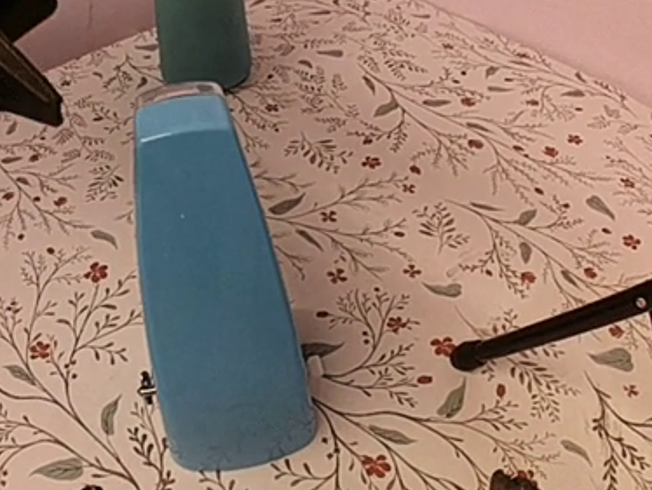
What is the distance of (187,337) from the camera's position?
25.7cm

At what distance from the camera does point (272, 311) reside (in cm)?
26.2

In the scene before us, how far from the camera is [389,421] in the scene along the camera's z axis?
34.5 centimetres

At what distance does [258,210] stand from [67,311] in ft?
0.76

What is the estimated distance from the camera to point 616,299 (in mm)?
243

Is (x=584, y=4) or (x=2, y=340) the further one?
(x=584, y=4)

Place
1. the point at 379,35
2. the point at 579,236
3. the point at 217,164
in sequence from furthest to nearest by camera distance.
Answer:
1. the point at 379,35
2. the point at 579,236
3. the point at 217,164

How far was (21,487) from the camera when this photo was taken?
300 millimetres

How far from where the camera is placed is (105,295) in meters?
0.41

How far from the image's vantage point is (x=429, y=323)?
397 millimetres

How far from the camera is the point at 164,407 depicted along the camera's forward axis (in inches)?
11.02

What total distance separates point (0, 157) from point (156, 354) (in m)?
0.38

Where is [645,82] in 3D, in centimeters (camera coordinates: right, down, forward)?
(37.3, -18.2, 60.4)

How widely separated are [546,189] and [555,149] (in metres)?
0.07

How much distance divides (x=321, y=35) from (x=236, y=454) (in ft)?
1.77

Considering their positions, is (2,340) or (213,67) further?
(213,67)

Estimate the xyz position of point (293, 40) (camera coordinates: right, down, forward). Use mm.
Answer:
(-38, -245, 685)

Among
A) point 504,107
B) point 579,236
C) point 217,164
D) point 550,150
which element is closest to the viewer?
point 217,164

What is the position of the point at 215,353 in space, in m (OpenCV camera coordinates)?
(-0.050, 0.049, 0.264)

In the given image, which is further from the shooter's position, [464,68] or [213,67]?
[464,68]

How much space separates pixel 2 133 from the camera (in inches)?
21.82

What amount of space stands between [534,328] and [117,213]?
336 millimetres

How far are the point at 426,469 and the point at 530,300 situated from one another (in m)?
0.15
